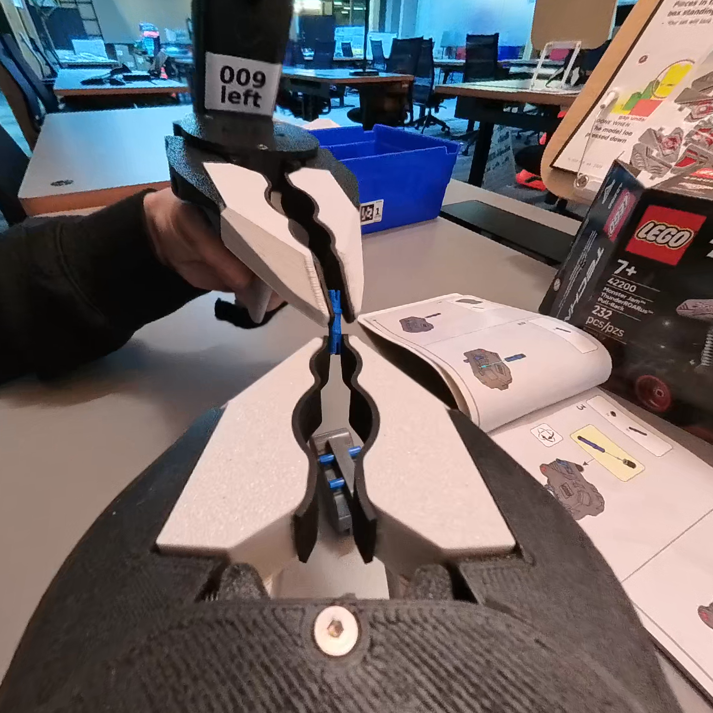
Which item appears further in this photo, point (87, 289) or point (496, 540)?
point (87, 289)

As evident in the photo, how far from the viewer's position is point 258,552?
0.064 meters

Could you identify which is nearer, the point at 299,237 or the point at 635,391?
the point at 299,237

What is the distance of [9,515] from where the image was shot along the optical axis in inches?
7.81

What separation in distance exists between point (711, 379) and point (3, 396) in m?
0.498

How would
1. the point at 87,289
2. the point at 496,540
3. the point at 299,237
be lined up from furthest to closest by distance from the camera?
the point at 87,289
the point at 299,237
the point at 496,540

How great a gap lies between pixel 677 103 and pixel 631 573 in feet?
1.231

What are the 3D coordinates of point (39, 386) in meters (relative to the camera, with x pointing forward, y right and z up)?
(0.278, -0.252, -0.024)

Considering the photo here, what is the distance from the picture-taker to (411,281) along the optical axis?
442mm

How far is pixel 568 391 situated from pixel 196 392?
27.6 centimetres

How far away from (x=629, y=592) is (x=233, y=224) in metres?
0.251

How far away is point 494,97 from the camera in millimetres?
1811

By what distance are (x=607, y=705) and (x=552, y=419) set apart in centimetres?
25.4

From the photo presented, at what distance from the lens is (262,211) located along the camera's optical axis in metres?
0.153

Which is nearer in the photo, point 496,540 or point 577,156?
point 496,540

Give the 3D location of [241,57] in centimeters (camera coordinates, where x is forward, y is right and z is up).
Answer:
(19.1, -5.9, 15.0)

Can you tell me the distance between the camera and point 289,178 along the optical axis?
0.181 m

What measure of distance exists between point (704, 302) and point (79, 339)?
0.416 m

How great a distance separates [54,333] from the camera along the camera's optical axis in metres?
0.256

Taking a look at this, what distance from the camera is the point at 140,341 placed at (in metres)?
0.331

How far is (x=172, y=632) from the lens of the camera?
0.046m

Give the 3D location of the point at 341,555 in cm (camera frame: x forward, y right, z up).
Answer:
(19.3, -0.9, -10.6)

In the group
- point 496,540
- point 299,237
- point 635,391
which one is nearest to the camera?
point 496,540
